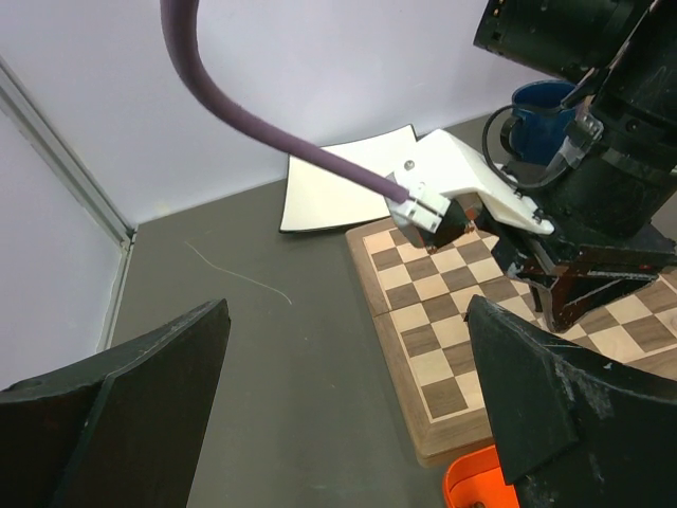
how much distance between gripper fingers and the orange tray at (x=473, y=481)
The gap from the gripper tips to the orange tray at (x=473, y=481) is around 0.250 meters.
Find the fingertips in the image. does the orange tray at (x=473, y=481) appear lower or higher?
In the image, the orange tray at (x=473, y=481) appears lower than the fingertips.
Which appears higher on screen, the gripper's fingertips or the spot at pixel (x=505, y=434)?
The gripper's fingertips are higher in the picture.
